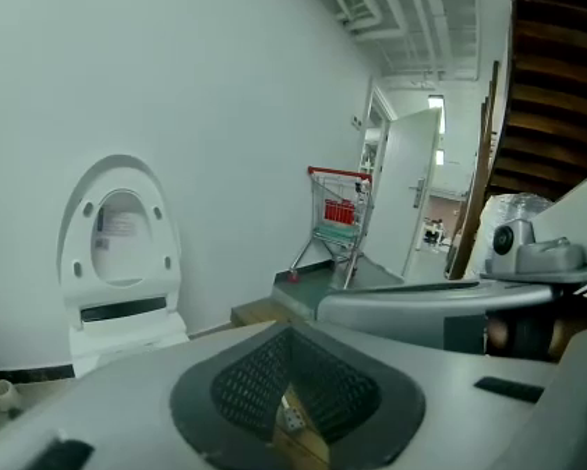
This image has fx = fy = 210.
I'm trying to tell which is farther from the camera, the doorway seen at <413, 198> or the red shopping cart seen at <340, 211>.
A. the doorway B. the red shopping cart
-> A.
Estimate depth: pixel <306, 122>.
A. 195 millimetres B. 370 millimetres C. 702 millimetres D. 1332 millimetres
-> D.
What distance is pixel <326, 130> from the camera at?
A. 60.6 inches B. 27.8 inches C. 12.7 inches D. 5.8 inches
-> A.
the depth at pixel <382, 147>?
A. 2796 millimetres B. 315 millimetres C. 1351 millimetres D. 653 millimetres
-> A.
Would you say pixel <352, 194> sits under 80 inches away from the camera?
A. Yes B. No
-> A.
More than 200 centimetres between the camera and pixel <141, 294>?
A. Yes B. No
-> B.
